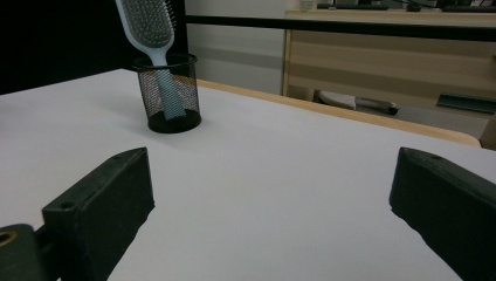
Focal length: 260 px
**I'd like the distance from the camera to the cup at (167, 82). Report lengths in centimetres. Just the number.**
33.7

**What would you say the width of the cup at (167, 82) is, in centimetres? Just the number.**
7.8

